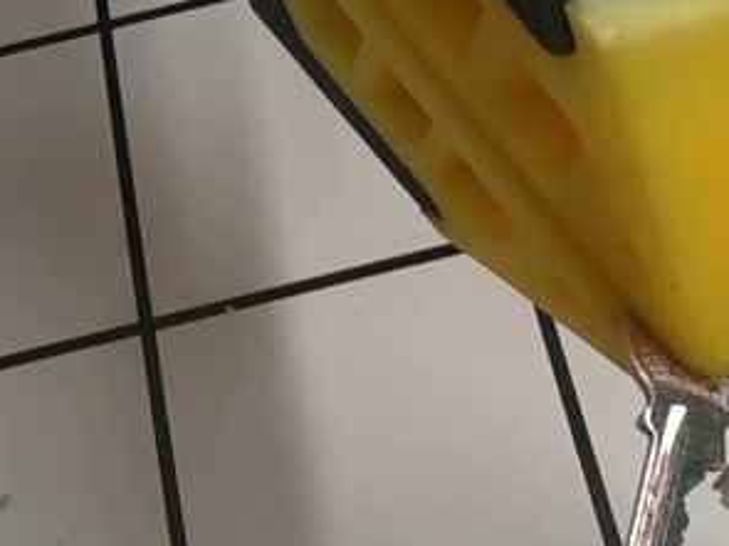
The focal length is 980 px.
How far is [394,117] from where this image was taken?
0.108 meters

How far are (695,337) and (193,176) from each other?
209mm

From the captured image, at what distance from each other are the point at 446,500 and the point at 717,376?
14.5cm

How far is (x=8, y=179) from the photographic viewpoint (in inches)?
11.32

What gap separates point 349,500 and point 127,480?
0.056 m

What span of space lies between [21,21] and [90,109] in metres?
0.041

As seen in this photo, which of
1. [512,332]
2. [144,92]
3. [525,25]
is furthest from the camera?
[144,92]

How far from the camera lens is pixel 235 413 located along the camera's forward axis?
0.808 ft

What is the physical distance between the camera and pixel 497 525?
22.4 centimetres

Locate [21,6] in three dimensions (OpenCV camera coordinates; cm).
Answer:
(-10.2, -7.9, 31.5)

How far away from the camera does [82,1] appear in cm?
31.2

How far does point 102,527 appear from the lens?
0.239 m

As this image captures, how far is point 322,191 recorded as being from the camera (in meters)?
0.271

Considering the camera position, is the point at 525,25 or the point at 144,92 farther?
the point at 144,92

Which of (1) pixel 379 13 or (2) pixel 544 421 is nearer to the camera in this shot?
(1) pixel 379 13

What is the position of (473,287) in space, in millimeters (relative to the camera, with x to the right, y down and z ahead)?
(28, 4, 251)

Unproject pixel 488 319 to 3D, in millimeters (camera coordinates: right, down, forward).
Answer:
(32, 12, 247)

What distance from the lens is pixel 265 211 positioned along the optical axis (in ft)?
0.888

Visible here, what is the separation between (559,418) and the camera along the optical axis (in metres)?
0.232

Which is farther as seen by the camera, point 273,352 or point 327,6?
point 273,352

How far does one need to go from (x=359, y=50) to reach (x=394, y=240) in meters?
0.153

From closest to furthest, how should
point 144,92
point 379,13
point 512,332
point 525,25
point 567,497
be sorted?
1. point 525,25
2. point 379,13
3. point 567,497
4. point 512,332
5. point 144,92
